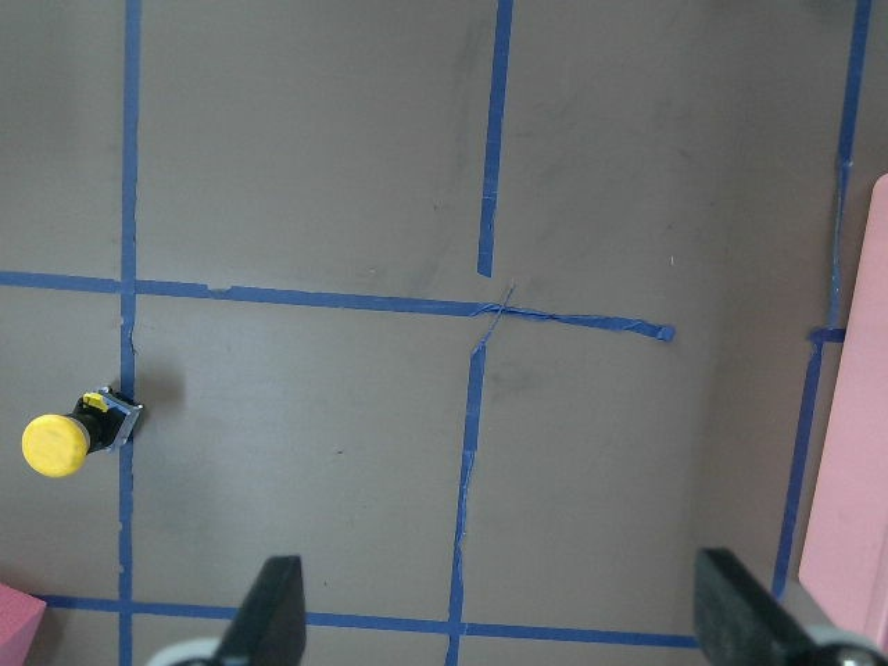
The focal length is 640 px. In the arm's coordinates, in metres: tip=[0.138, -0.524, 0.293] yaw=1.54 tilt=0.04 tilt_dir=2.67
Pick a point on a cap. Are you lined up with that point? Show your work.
Cap: pixel (53, 440)
Where the gripper would land: (461, 387)
Error right in the image ≈ -0.244 m
Error up in the image ≈ -0.014 m
Image right, in the arm's axes = (cos(yaw), sin(yaw)) = (cos(1.54), sin(1.54)) = (0.031, 1.000)
Image up, in the arm's axes = (-sin(yaw), cos(yaw)) = (-1.000, 0.031)
Move = error right · image right + error up · image up = -0.244 · (0.031, 1.000) + (-0.014) · (-1.000, 0.031) = (0.006, -0.244) m
Goal = tip + move = (0.138, -0.524) + (0.006, -0.244) = (0.144, -0.768) m
Distance to move = √(0.006² + (-0.244)²) = 0.244 m
Lined up (within 0.02 m)? 0.244 ≥ 0.02, so no
